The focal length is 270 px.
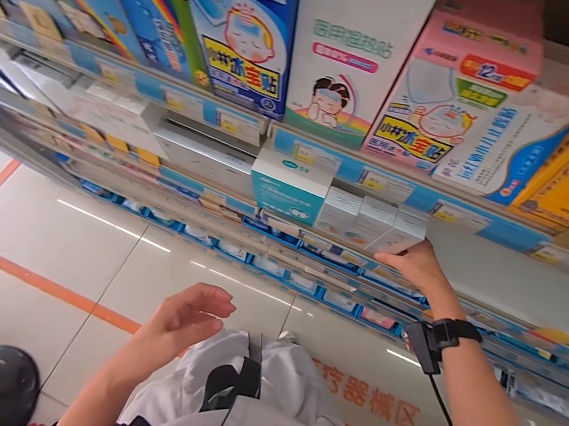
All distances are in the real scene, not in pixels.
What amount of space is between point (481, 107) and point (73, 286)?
230.1 cm

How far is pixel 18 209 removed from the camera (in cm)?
141.5

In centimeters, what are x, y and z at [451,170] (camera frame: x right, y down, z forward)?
(19.0, -4.8, 30.3)

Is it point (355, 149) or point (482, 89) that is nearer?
point (482, 89)

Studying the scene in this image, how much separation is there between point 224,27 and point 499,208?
35.4 centimetres

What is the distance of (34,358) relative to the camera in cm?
109.3

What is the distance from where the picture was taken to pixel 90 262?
1811 mm

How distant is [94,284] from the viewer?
1.884m

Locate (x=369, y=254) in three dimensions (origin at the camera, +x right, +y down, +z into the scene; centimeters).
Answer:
(15.8, 7.8, 49.6)

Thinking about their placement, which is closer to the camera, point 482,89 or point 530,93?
point 482,89

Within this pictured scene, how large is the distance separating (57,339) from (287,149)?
1.374 meters

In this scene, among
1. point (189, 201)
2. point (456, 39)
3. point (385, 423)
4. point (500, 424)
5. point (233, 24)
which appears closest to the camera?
point (456, 39)

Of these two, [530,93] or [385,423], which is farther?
[385,423]

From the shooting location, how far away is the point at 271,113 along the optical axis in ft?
1.097

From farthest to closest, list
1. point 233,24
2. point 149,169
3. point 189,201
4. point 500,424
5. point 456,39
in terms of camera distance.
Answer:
point 189,201, point 149,169, point 500,424, point 233,24, point 456,39

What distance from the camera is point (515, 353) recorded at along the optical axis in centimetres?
64.9

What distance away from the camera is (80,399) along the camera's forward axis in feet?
0.850

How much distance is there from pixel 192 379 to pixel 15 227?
1668 mm

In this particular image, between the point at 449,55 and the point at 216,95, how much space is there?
26.4 cm

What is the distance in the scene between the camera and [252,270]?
1.137 metres

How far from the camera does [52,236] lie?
160.6 centimetres

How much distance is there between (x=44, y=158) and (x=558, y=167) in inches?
55.95

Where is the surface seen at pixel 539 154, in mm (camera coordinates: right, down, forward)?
(263, -61, 276)
